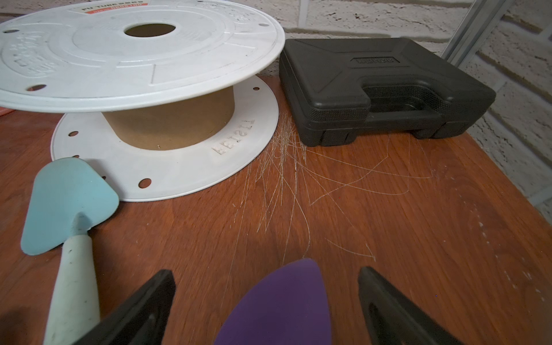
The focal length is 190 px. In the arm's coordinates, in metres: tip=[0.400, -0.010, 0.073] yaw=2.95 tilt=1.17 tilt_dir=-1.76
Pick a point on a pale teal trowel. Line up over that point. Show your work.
Pale teal trowel: at (73, 200)
Where the gripper would land: (268, 303)
Gap right in the image ≈ -0.187 m
Gap up in the image ≈ 0.075 m
Image right, in the arm's axes = (cos(yaw), sin(yaw)) = (cos(2.95), sin(2.95)) = (-0.982, 0.190)
Image up, in the arm's axes = (-sin(yaw), cos(yaw)) = (-0.190, -0.982)
Move = gap right × image right + gap up × image up = -0.187 × (-0.982, 0.190) + 0.075 × (-0.190, -0.982) = (0.169, -0.109) m
Target = tip + move = (0.400, -0.010) + (0.169, -0.109) = (0.569, -0.119) m
Distance to move = √(0.169² + (-0.109)²) = 0.201 m
Lined up before the move (within 0.02 m)? 0.201 ≥ 0.02, so no
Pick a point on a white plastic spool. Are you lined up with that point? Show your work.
White plastic spool: at (67, 48)
Where the gripper would land: (268, 303)
Gap right in the image ≈ -0.183 m
Gap up in the image ≈ 0.167 m
Image right, in the arm's axes = (cos(yaw), sin(yaw)) = (cos(2.95), sin(2.95)) = (-0.982, 0.190)
Image up, in the arm's axes = (-sin(yaw), cos(yaw)) = (-0.190, -0.982)
Move = gap right × image right + gap up × image up = -0.183 × (-0.982, 0.190) + 0.167 × (-0.190, -0.982) = (0.148, -0.199) m
Target = tip + move = (0.400, -0.010) + (0.148, -0.199) = (0.548, -0.209) m
Distance to move = √(0.148² + (-0.199)²) = 0.248 m
Lined up (within 0.02 m)? 0.248 ≥ 0.02, so no
